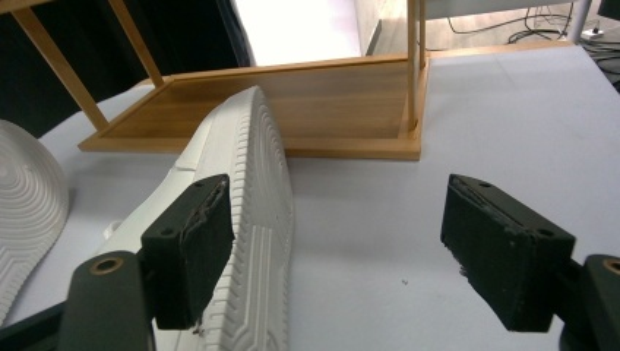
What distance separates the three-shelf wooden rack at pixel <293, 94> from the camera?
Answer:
43.4 centimeters
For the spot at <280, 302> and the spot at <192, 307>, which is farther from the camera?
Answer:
the spot at <280, 302>
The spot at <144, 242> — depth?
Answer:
6.5 centimeters
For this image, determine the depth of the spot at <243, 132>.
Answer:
18.7 centimeters
